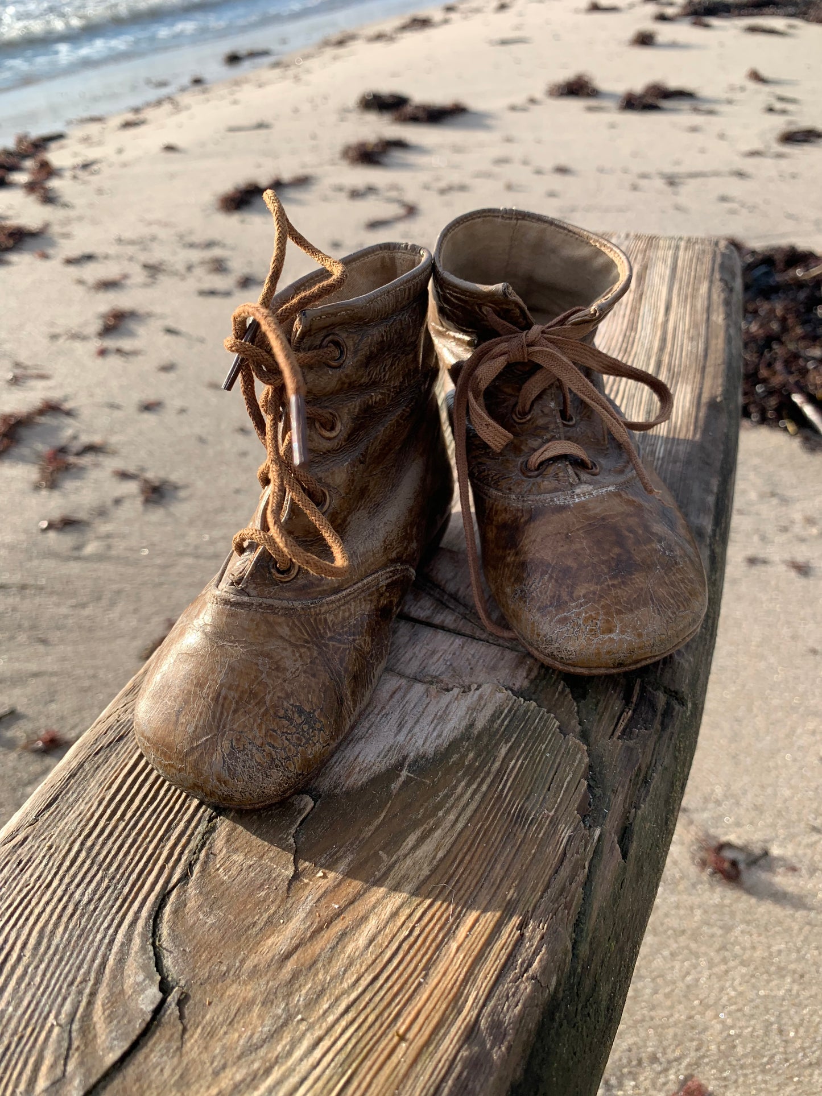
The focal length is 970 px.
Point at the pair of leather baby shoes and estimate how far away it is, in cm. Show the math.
Location: (397, 493)
Opposite edges: (178, 782), (620, 252)
Size in the image = sqrt((620 - 178)^2 + (782 - 252)^2) = 690 px
Actual size ≈ 16.4 cm
Distance = focal length * actual size / size in the image = 970 * 16.4 / 690 = 23.1 cm
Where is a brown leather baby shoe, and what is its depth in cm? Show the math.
Location: (309, 528)
Opposite edges: (230, 805), (388, 243)
Size in the image = sqrt((388 - 230)^2 + (805 - 243)^2) = 584 px
Actual size ≈ 13.1 cm
Distance = focal length * actual size / size in the image = 970 * 13.1 / 584 = 21.8 cm
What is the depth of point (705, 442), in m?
0.316
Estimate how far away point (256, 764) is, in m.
0.203
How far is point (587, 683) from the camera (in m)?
0.235
